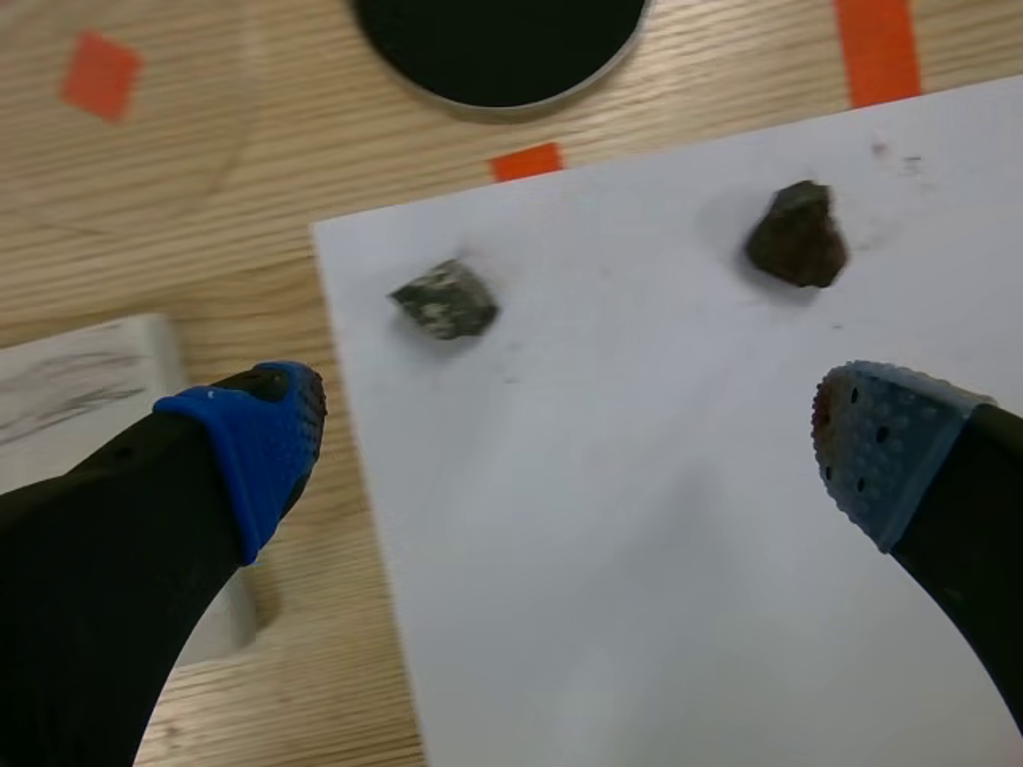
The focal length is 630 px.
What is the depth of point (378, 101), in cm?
17.9
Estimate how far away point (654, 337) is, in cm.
18.1
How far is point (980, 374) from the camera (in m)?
0.178
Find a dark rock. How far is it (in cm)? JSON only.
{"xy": [795, 237], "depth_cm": 16.1}
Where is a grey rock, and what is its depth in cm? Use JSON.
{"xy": [443, 298], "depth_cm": 15.9}
